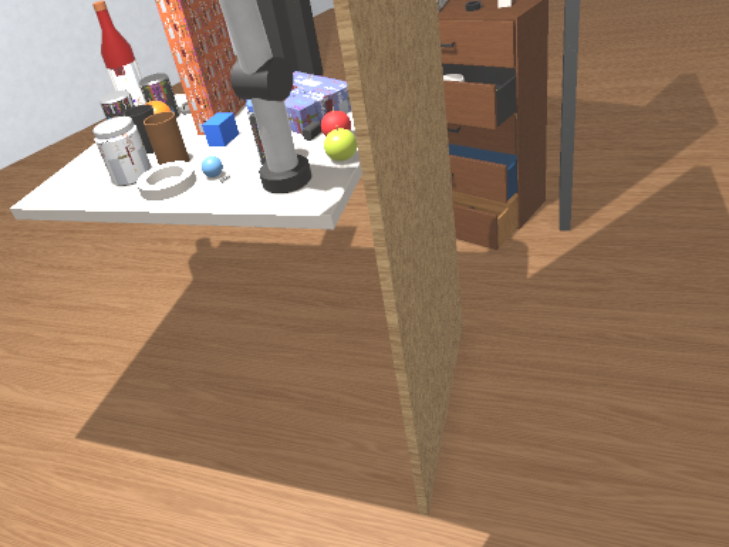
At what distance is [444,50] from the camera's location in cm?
194.9

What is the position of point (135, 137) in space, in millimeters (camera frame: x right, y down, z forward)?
(-459, -273, 1126)

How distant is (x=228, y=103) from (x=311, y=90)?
0.22 metres

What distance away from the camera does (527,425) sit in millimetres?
1577

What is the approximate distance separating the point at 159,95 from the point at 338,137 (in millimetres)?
577

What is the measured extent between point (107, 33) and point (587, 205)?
1760mm

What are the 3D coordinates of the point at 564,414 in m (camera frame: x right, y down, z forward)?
(0.494, 0.346, 1.591)

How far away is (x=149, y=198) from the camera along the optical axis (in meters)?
1.09

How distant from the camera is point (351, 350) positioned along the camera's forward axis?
6.086 ft

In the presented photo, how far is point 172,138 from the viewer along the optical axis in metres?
1.15

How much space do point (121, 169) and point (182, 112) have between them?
1.213 feet

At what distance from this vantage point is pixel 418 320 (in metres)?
1.23

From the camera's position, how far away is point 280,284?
215.8cm

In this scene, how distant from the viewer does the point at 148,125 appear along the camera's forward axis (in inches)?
44.22

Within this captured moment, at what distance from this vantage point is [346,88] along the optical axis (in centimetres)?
125.1

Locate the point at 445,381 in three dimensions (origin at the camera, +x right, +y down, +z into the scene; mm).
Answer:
(203, 274, 1590)
